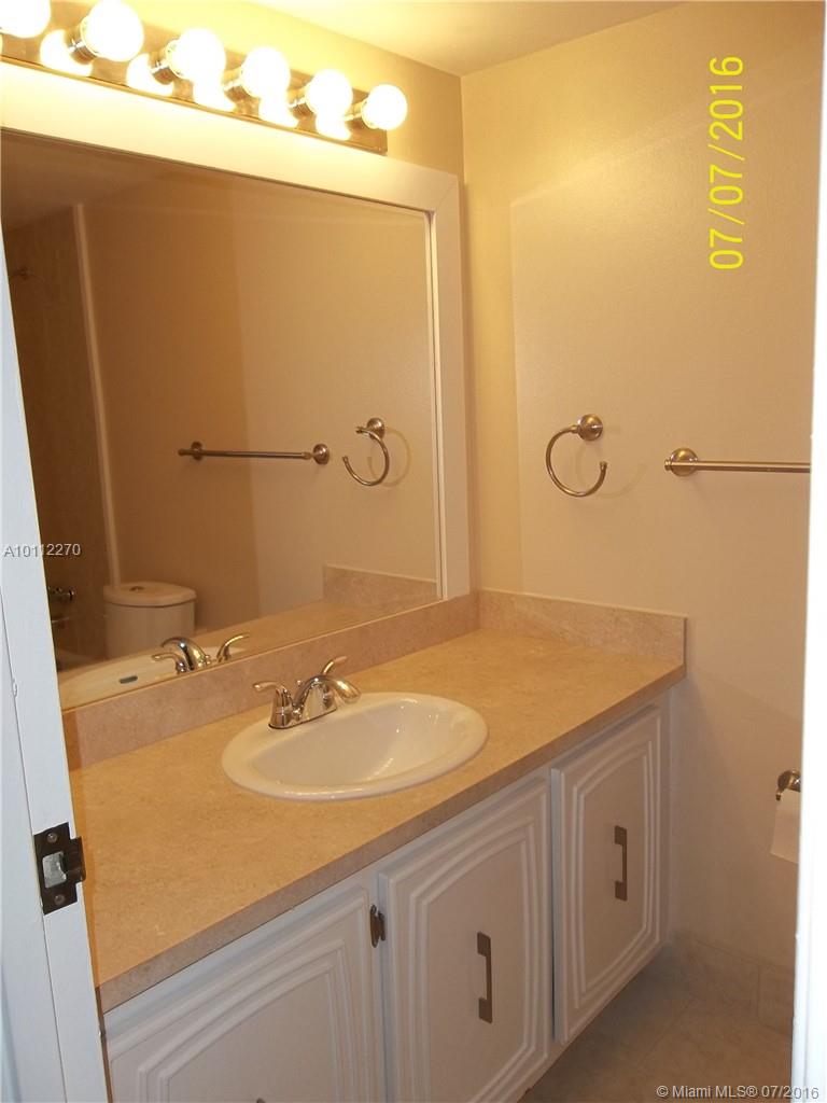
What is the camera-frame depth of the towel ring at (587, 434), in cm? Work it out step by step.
Edge pixels: (582, 415), (582, 499)
Real size across the view ≈ 18.2 cm
Size in pixels = 499 − 415 = 84 px
Focal length ≈ 860 px
Depth = focal length × real size / size in pixels = 860 × 18.2 / 84 = 186.3 cm
